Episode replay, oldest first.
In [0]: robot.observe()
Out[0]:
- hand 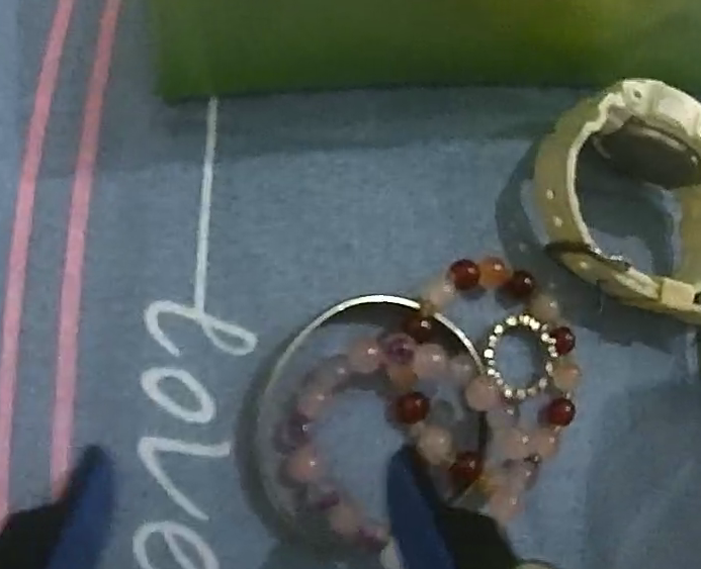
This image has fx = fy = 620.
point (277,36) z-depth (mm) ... 132
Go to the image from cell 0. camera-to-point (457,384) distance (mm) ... 154
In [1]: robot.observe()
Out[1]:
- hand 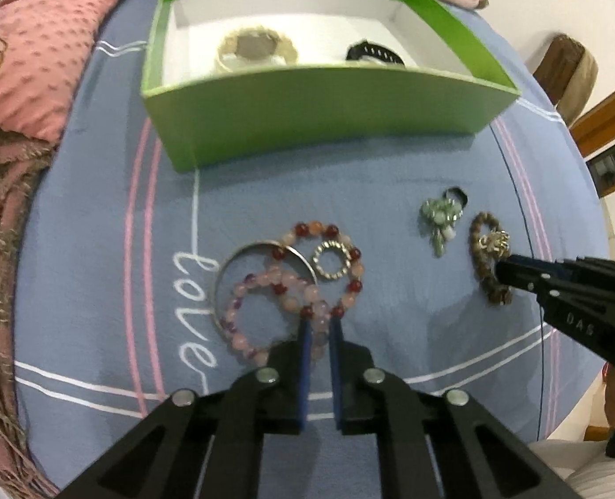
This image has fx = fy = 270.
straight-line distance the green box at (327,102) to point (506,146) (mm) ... 236
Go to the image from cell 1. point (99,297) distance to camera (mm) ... 128
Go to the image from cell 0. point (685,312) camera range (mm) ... 161
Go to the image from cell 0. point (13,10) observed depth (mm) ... 145
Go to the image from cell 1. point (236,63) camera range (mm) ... 183
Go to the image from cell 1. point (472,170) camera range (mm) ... 204
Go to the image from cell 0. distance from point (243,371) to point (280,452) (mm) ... 21
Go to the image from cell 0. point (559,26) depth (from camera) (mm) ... 148
